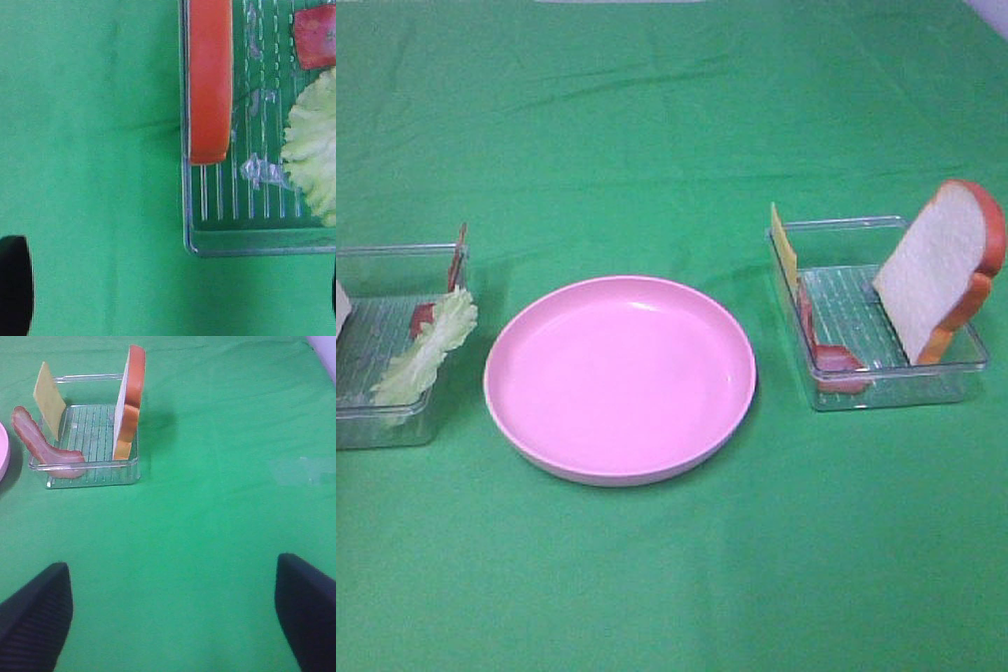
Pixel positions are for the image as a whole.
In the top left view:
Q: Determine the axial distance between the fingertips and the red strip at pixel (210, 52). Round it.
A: 0.12 metres.
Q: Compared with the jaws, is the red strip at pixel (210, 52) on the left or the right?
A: Right.
